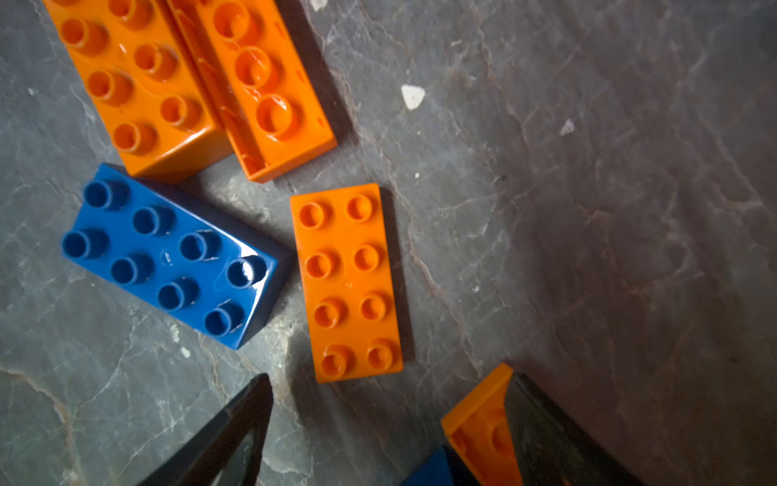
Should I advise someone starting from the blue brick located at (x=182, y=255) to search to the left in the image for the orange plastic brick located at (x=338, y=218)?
No
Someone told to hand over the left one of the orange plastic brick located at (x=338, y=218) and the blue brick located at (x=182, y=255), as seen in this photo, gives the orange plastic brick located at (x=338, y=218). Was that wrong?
Yes
